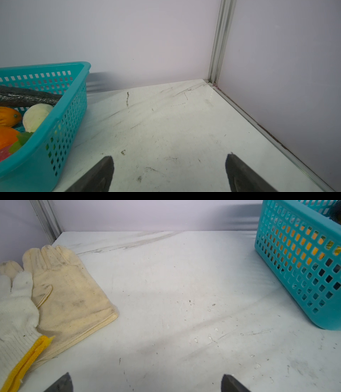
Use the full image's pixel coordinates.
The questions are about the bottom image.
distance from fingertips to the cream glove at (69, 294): 8.0 inches
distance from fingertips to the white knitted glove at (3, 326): 8.3 inches
